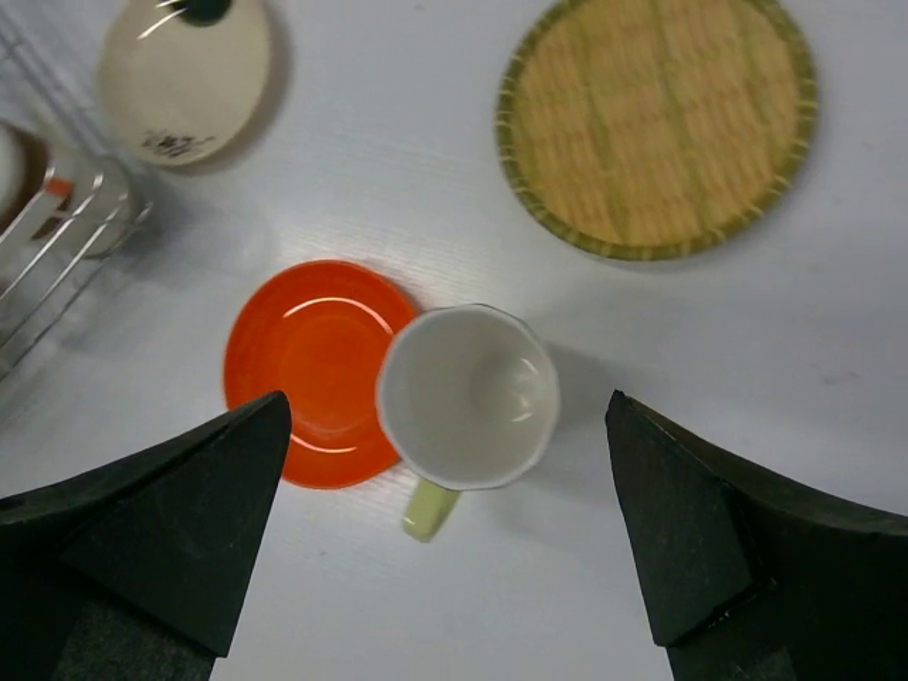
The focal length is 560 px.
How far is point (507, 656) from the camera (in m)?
0.346
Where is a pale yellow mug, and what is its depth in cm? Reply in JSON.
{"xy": [468, 379], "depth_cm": 33.1}
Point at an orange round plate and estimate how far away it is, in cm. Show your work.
Pixel: (309, 339)
Edges: (300, 484), (330, 262)
Size in the image = √((330 − 300)² + (484 − 262)²) = 224 px
Real size ≈ 14.9 cm
Distance = focal length × real size / size in the image = 560 × 14.9 / 224 = 37.2 cm
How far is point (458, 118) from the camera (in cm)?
37.1
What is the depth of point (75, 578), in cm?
7.0
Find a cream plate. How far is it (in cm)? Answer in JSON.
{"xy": [180, 85], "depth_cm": 42.2}
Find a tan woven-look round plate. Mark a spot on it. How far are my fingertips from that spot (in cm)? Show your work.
Where the fingertips would meet: pixel (445, 407), depth ≈ 14.9 cm
Tan woven-look round plate: pixel (654, 121), depth ≈ 33.3 cm
Forward = object depth − fingertip depth = 33.3 − 14.9 = 18.4 cm
Right of the fingertips ≈ 11.9 cm
Down from the fingertips ≈ -14.8 cm
Straight-line distance = √(forward² + right² + down²) = √(18.4² + 11.9² + (-14.8)²) = 26.4 cm
